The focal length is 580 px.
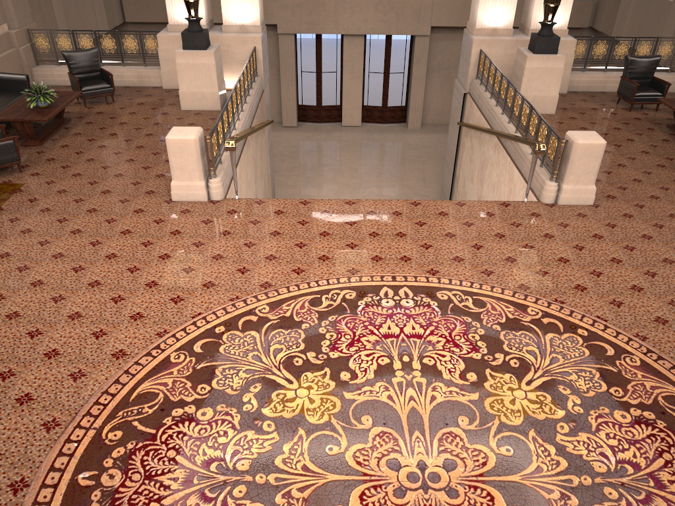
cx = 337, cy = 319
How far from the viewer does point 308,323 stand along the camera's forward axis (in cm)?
530

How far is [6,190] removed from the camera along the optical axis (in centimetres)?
749

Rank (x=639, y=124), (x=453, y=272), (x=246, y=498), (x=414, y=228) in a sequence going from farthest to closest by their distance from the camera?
(x=639, y=124) → (x=414, y=228) → (x=453, y=272) → (x=246, y=498)

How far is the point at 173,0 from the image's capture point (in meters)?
10.7

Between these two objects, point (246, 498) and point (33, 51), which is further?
point (33, 51)

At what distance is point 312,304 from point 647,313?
317 centimetres

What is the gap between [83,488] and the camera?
3.83m

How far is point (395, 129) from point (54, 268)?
14.5 meters

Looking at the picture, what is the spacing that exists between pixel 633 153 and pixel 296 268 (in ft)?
19.7

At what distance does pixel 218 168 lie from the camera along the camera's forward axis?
7499 millimetres

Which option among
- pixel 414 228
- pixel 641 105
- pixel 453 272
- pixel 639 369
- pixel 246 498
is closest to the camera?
pixel 246 498

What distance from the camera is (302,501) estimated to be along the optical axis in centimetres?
377

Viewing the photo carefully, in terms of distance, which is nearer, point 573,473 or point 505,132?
point 573,473

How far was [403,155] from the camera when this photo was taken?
55.0 ft

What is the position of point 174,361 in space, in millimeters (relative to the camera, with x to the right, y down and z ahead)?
(-1365, 349, 4859)

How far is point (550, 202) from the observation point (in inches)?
290

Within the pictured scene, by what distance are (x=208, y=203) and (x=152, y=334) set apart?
266 cm

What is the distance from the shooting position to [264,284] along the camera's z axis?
5.79 metres

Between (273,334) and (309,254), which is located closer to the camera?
(273,334)

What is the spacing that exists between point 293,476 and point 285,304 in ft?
6.63

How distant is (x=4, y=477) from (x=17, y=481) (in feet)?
0.34

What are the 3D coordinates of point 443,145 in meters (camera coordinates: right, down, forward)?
(3.19, -5.20, 17.38)

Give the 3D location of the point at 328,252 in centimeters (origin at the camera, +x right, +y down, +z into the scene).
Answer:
(-10, -74, 633)
